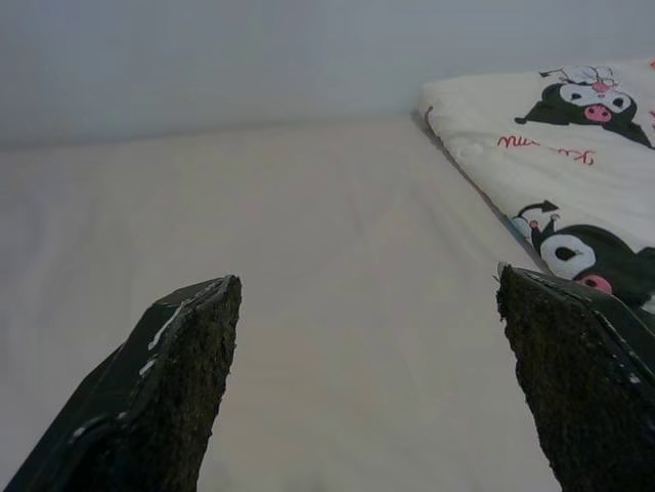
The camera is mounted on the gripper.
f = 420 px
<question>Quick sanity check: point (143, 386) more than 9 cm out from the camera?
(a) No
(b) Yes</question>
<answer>a</answer>
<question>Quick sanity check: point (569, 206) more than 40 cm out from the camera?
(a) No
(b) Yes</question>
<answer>b</answer>
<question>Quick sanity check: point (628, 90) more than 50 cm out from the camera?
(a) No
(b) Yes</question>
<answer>b</answer>
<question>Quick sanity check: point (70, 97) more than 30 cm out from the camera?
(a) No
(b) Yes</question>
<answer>b</answer>
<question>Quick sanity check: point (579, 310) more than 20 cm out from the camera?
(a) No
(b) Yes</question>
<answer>a</answer>
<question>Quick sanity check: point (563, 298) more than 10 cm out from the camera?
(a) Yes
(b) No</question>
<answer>b</answer>
